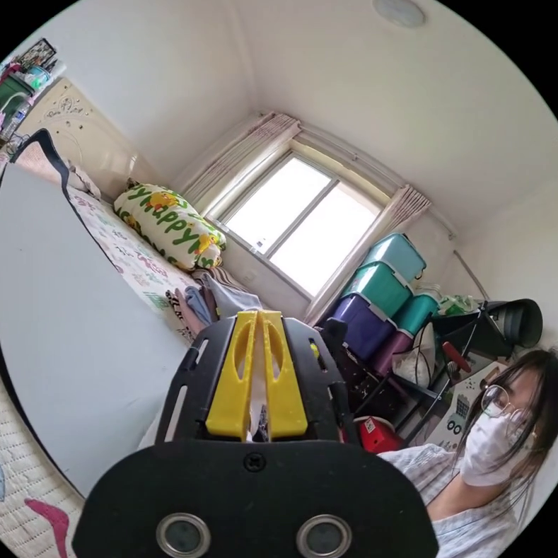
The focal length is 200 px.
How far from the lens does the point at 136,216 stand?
1317mm

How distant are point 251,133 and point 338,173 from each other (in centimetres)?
122.0

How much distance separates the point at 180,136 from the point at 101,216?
1598 mm

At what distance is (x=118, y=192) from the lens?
151.5 cm

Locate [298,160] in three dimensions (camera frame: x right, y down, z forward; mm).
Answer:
(282, -1614, 2483)

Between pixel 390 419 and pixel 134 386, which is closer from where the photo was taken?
pixel 134 386

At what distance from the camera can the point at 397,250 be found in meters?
1.352

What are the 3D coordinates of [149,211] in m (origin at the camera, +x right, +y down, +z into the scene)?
(-1.012, -0.577, 1.341)

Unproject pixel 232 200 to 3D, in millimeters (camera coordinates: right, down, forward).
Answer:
(-543, -956, 2273)

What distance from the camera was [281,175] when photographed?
7.947 ft

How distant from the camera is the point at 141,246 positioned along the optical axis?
1087mm

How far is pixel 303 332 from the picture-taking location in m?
0.101

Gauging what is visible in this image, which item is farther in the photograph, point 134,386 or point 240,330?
point 134,386

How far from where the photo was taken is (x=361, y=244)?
1815 millimetres

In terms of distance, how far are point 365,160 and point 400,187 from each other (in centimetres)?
52.4

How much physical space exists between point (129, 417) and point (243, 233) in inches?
86.51

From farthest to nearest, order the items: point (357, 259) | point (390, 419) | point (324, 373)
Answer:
point (357, 259)
point (390, 419)
point (324, 373)

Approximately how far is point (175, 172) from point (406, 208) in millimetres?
2738

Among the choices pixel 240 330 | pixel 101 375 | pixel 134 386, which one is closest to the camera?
pixel 240 330

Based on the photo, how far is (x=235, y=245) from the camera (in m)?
1.975

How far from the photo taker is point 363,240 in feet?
6.094

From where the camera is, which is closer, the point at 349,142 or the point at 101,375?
the point at 101,375

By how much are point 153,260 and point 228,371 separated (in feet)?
3.885
